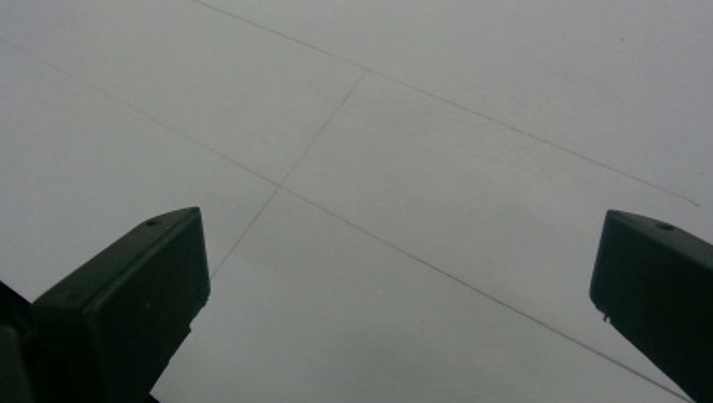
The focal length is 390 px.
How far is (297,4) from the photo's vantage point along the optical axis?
0.268m

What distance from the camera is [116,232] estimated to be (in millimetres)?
201

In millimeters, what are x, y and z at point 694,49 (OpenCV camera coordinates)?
(205, -92, 233)

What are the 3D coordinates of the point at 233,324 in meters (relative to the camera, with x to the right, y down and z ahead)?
(-0.056, 0.056, 0.179)

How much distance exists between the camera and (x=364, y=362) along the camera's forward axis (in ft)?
0.556

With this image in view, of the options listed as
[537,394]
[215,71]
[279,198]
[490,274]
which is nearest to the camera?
[537,394]

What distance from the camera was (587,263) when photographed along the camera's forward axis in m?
0.181

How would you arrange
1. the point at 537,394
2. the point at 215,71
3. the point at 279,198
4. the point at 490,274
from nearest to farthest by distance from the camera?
the point at 537,394 < the point at 490,274 < the point at 279,198 < the point at 215,71

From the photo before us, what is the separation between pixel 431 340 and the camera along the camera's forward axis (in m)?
0.171

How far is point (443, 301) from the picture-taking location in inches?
7.02

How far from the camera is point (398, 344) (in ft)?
0.563

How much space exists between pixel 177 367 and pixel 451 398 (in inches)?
4.69

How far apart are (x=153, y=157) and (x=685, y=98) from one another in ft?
0.991

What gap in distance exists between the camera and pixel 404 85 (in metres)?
0.233

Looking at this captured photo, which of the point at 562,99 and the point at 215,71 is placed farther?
the point at 215,71

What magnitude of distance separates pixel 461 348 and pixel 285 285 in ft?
0.278

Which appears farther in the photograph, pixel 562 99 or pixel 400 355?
pixel 562 99

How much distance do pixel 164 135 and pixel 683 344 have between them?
24.0 cm

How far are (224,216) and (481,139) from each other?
0.143m

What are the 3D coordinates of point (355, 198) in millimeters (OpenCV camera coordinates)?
(0, -1, 203)

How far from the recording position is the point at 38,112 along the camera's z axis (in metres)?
0.239

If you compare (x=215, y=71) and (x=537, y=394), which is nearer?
(x=537, y=394)

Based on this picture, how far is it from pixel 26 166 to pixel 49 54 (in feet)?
0.285
